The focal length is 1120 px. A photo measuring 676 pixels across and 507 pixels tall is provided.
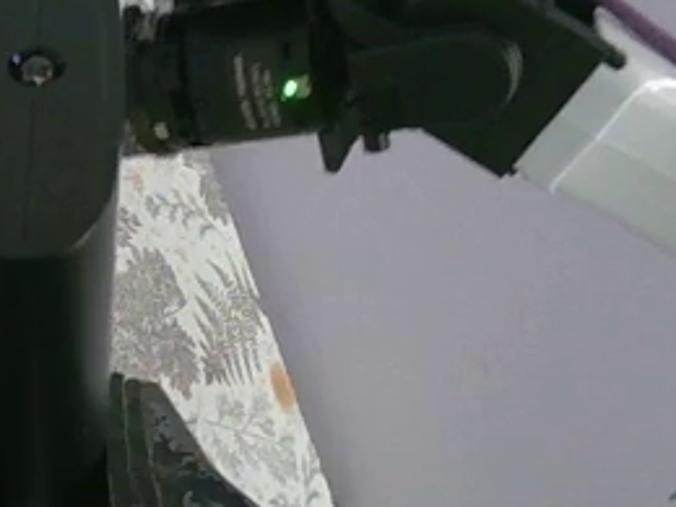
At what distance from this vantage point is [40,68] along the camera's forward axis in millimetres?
89

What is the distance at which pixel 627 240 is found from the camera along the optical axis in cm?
88.2

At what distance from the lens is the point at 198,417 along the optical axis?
0.754m

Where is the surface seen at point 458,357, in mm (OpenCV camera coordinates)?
(87, 82, 924)

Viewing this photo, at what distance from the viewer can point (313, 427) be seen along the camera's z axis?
958 mm

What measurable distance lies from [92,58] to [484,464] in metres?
0.870

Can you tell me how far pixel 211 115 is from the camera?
0.427 metres

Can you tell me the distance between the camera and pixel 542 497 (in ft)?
3.037

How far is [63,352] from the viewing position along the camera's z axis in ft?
0.291

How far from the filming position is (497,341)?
0.915 metres

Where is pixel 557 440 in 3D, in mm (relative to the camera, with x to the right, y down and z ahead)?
(159, 144, 916)

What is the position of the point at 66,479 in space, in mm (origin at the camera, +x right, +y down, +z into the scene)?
(-25, 21, 101)

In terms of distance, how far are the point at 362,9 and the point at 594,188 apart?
0.351 ft

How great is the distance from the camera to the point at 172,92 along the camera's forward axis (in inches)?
16.75

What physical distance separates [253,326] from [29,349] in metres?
0.814

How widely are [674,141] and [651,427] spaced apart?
1.676 ft
